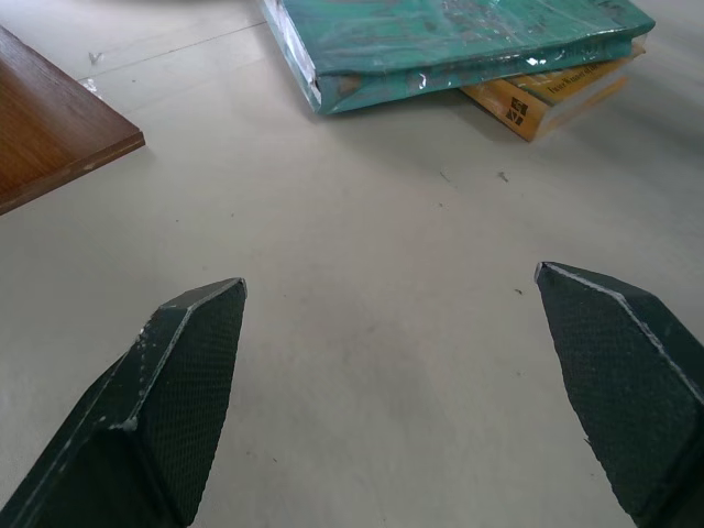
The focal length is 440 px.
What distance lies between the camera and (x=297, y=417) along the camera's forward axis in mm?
138

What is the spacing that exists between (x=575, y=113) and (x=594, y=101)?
27 millimetres

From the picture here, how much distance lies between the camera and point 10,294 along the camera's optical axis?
15.1 cm

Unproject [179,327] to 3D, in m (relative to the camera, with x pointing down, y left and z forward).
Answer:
(0.010, 0.028, 0.070)

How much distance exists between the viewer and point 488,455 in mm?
138

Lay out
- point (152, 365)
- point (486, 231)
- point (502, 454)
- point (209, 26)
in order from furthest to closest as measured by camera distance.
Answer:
1. point (209, 26)
2. point (486, 231)
3. point (502, 454)
4. point (152, 365)

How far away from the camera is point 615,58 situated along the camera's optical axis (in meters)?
0.288

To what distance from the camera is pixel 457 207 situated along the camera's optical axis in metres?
0.210

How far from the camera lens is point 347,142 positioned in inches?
9.08

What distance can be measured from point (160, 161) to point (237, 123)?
46 mm

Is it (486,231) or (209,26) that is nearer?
(486,231)

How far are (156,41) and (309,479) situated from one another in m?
0.273

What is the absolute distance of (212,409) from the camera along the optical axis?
3.09 inches

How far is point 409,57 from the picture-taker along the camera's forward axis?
238 mm

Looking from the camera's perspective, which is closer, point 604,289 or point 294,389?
point 604,289

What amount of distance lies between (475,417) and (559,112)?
0.662 ft

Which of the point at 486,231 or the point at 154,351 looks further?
the point at 486,231

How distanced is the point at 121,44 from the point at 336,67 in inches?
5.59

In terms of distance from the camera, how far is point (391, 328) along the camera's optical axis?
0.534ft

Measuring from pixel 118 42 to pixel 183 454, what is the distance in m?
0.283

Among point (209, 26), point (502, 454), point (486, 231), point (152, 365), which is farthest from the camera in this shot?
point (209, 26)

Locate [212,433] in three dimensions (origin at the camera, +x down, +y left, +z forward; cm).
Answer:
(3.0, 2.5, 7.7)

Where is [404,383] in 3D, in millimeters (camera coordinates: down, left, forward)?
(41, -18, 150)
